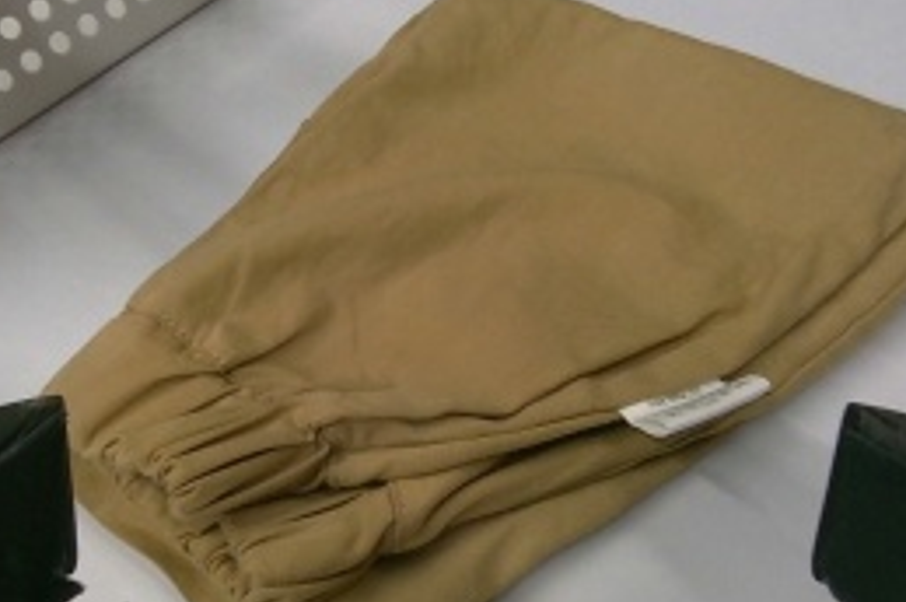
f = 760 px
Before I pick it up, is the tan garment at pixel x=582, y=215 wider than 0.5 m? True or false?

False.

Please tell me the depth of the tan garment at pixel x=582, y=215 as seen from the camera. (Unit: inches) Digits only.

8.0

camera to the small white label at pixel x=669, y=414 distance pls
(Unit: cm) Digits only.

15.6

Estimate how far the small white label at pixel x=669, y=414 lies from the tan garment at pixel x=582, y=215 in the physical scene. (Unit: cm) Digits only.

6.8

